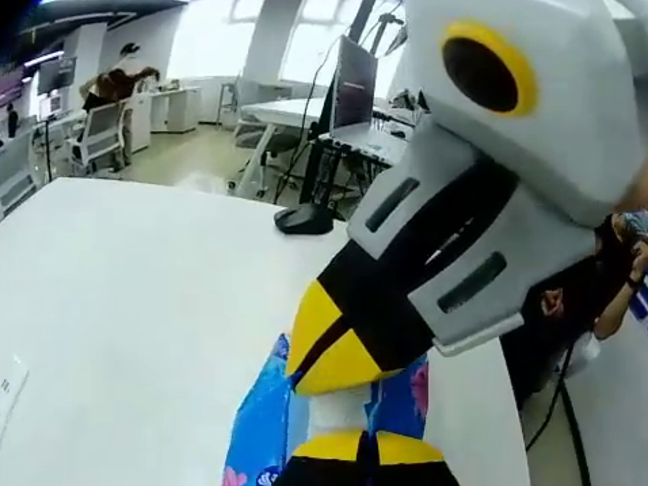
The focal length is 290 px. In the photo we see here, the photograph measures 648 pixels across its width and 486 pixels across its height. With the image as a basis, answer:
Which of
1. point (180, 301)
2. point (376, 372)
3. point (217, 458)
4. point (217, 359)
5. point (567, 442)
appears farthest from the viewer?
point (567, 442)

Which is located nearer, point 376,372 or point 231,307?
point 376,372

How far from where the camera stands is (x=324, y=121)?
2.207 feet

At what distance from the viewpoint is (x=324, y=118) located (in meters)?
0.68

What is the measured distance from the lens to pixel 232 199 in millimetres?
529

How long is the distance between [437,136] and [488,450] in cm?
28.5

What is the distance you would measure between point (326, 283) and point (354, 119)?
683mm

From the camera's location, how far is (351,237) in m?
0.11

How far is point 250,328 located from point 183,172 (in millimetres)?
2604

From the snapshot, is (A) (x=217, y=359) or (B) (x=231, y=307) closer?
(A) (x=217, y=359)

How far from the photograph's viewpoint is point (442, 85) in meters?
0.07

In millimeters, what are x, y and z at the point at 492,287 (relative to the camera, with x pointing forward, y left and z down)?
(75, -51, 12)

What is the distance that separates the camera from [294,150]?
7.137ft

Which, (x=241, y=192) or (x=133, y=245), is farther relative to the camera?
(x=241, y=192)

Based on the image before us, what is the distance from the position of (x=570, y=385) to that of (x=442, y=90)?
1.81 meters

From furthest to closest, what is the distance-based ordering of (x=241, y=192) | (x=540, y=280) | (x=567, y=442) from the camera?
(x=241, y=192) > (x=567, y=442) > (x=540, y=280)

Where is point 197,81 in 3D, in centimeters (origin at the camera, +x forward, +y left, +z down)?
(352.0, 197.3, -250.2)

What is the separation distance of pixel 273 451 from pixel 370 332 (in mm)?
71

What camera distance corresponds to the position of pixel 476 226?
0.09m

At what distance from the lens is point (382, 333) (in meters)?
0.09

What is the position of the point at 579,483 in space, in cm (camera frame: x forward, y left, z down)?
(55.6, -121.7, 111.7)

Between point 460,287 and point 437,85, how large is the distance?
2.53 inches

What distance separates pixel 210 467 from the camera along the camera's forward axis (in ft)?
0.52
